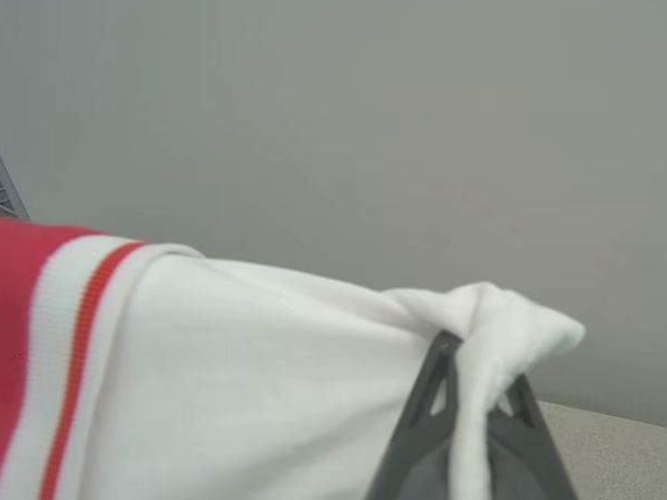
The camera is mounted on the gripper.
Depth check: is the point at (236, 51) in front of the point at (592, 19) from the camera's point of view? no
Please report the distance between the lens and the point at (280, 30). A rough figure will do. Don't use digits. twenty-four inches
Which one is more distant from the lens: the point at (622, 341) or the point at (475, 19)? the point at (622, 341)
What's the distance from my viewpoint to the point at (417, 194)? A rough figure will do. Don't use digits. twenty-five inches
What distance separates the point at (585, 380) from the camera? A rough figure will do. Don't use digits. twenty-six inches
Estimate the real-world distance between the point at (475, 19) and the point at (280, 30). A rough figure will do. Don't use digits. eight inches
